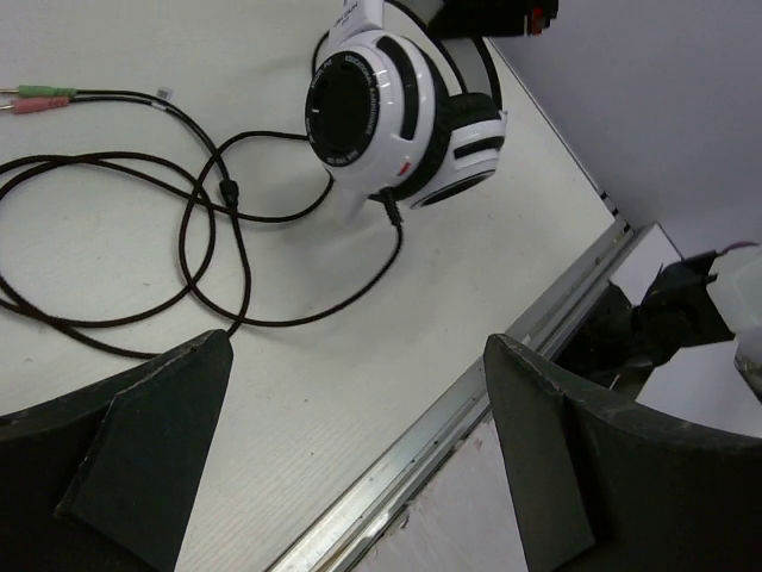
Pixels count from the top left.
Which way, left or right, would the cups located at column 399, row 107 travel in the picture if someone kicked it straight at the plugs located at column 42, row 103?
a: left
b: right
a
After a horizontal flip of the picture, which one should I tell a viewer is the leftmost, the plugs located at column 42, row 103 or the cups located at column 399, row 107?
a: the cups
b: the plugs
a
